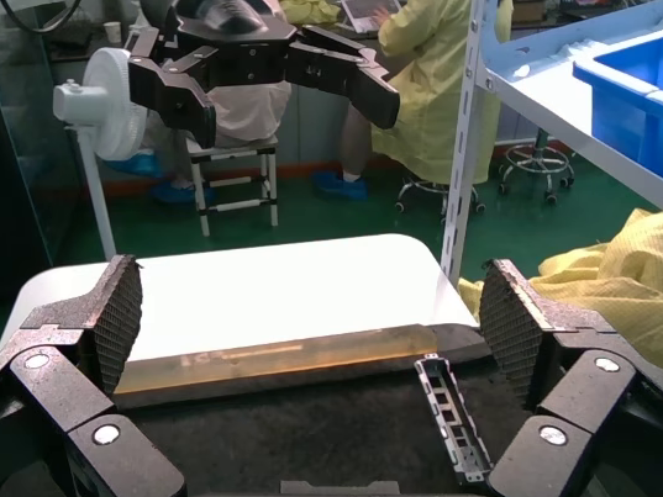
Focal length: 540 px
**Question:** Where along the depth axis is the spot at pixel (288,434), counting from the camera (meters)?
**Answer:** From the look of it, the spot at pixel (288,434) is 0.50 m from the camera.

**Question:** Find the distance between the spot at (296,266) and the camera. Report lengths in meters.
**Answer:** The z-distance from the camera to the spot at (296,266) is 0.76 m.

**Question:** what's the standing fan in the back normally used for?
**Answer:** It blows air around to cool people or a room.

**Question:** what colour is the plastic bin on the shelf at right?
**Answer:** Blue

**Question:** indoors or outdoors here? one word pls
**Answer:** Indoors

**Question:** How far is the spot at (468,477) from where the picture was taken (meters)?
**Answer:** The scene depth at the spot at (468,477) is 0.47 m.

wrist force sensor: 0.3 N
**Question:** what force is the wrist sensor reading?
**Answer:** 0.3 N

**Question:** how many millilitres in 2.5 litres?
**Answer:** 2500 mL

